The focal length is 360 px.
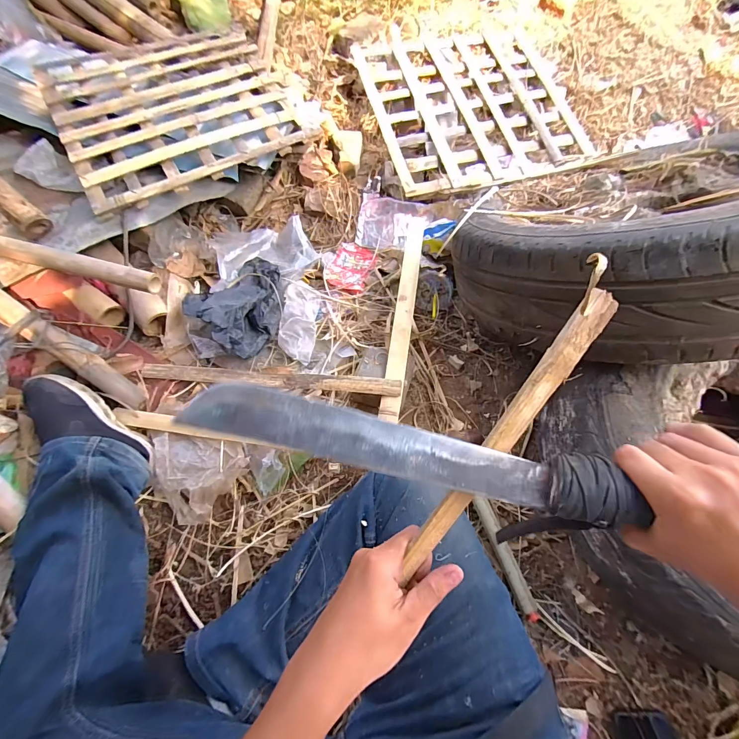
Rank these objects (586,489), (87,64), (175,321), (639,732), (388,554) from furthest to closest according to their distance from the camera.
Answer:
(87,64), (175,321), (639,732), (388,554), (586,489)

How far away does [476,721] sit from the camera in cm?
38.1

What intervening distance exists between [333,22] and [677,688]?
179.5 cm

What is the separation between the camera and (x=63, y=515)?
513mm

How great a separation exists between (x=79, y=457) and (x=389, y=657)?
1.789ft

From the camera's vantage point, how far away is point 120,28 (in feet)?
3.761

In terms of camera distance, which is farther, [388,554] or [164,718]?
[164,718]

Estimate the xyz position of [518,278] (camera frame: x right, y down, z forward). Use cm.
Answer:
(21.4, -13.0, 51.8)

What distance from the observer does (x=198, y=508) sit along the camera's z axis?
1.988 feet

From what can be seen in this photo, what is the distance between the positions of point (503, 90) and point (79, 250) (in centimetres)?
118.7

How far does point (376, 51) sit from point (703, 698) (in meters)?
1.620

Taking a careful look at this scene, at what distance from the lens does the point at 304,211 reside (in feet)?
3.193

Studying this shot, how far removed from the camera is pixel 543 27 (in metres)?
1.140

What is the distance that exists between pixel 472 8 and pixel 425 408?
4.372 feet

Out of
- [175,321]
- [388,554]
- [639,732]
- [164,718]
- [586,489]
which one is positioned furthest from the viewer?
[175,321]

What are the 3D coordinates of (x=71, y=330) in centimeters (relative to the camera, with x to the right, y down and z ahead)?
(-63.6, -8.2, 77.1)

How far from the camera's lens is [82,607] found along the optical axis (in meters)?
0.436

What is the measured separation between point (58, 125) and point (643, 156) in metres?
1.327

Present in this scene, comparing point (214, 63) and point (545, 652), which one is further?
point (214, 63)

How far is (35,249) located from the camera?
70.4cm

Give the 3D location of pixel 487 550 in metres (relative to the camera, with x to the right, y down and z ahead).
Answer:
(0.193, 0.296, 0.592)

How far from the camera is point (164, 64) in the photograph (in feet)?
3.308

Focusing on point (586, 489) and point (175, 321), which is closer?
point (586, 489)
